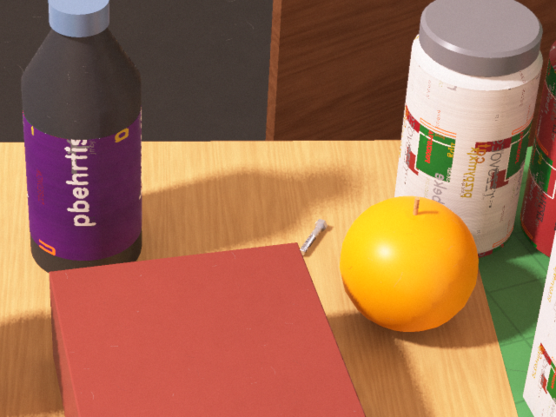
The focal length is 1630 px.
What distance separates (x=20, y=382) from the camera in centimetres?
81.8

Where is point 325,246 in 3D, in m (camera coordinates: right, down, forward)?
(0.027, 0.021, 0.914)

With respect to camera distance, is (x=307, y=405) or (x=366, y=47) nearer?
(x=307, y=405)

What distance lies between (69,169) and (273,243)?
5.41 inches

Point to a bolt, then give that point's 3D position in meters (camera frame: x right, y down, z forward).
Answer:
[314,234], at (0.020, 0.015, 0.914)

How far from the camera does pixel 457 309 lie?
2.755 feet

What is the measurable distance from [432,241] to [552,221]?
0.103 metres

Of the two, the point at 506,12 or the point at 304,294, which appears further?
the point at 506,12

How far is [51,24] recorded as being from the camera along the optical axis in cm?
80.7

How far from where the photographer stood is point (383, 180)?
965 millimetres

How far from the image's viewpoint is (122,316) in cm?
77.4

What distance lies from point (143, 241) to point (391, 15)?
857mm

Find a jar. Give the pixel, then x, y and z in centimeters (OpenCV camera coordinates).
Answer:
[471, 112], at (10.0, -5.0, 84.0)

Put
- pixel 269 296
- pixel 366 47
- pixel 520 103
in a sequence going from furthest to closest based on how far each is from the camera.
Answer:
1. pixel 366 47
2. pixel 520 103
3. pixel 269 296

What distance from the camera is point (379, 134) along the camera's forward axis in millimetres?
1810

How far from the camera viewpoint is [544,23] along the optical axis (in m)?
1.883

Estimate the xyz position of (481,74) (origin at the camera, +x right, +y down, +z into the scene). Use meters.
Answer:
(0.104, -0.068, 0.829)

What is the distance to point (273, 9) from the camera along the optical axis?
63.92 inches

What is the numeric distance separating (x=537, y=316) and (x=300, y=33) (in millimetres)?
813
